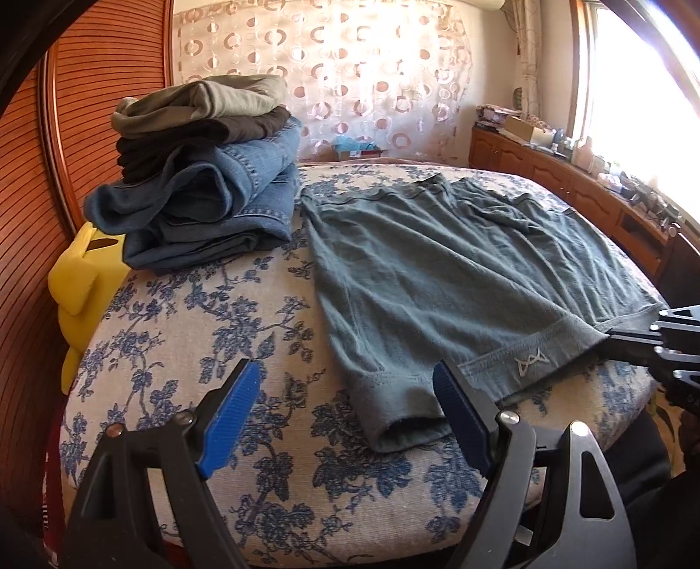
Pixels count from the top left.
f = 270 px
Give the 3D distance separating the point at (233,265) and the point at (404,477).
around 19.9cm
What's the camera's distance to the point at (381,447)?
around 10.7cm
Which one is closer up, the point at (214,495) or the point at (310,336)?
the point at (214,495)
